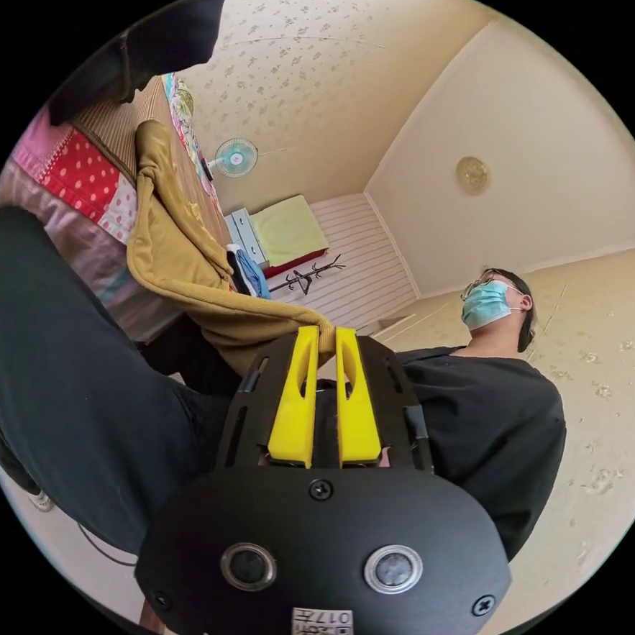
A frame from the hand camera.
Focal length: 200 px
* **the spot at (220, 279) to the spot at (394, 285) straight line (m):** 3.31
* **distance the spot at (383, 234) to the spot at (326, 161) (m):** 1.71
* **real distance the spot at (416, 249) to the spot at (294, 223) (m):** 2.02
* **proximity winner the spot at (416, 249) vs the spot at (326, 161):** spot at (326, 161)
* **camera depth of the spot at (294, 223) (m):** 2.84
* **camera range to the spot at (220, 279) (m):** 0.63
